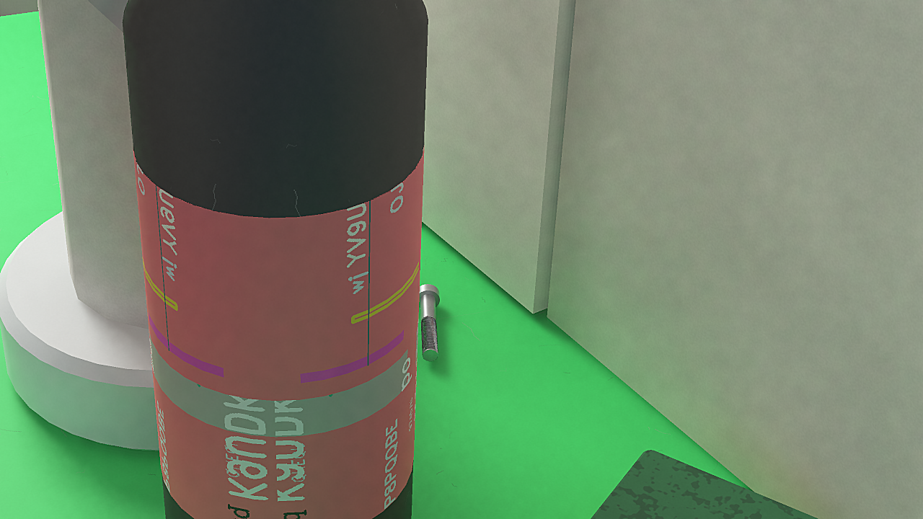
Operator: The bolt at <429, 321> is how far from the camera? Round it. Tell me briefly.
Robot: Close to 59cm.
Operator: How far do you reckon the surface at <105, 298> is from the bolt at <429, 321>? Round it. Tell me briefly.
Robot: Best guess: 12cm.
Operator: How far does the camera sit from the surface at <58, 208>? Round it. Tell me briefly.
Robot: Estimated at 66cm.
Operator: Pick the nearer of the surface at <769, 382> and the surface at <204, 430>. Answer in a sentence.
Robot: The closer one is the surface at <204, 430>.
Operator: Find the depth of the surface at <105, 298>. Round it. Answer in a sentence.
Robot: I'd estimate 53cm.
